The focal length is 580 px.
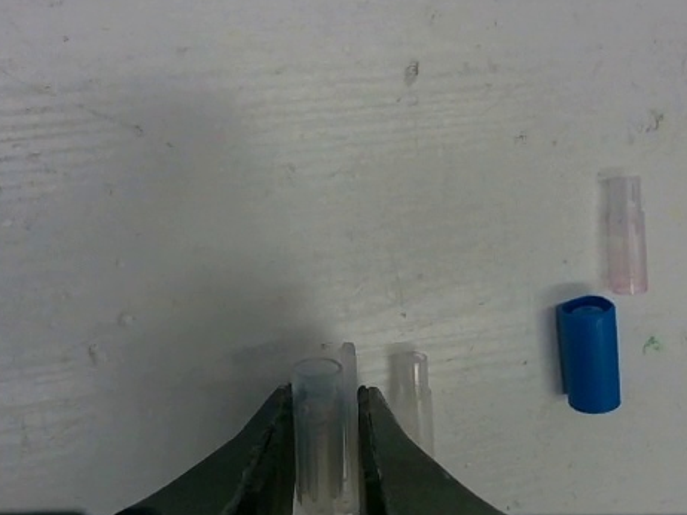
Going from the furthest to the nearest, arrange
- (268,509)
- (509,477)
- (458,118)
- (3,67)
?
(509,477) → (458,118) → (3,67) → (268,509)

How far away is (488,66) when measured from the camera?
0.147 m

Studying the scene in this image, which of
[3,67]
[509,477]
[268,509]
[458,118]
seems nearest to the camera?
[268,509]

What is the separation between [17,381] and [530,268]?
0.431ft

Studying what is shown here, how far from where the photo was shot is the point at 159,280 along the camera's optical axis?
0.136 metres

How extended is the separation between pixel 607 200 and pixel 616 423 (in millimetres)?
72

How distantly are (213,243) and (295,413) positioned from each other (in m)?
0.044

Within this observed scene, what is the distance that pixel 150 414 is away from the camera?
0.140 metres

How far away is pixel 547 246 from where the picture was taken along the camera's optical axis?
16.0cm

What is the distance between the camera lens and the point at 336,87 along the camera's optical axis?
139 mm

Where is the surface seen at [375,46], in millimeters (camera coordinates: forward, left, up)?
(139, -8, 49)

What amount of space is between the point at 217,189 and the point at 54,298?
0.044 meters

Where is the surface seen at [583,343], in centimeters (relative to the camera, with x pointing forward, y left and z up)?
(15.6, -6.7, -2.4)

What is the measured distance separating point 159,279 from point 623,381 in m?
0.140

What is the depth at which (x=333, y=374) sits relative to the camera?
140mm

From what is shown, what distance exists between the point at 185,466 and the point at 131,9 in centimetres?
10.6

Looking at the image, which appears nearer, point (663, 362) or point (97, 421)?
point (97, 421)

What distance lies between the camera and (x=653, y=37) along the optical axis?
157 millimetres

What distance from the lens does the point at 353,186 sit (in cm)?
14.4

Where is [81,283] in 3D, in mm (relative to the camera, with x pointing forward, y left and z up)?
(132, 59, -6)

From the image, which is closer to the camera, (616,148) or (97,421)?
(97,421)

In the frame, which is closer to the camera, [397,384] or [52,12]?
[52,12]

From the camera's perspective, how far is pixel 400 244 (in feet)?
0.489
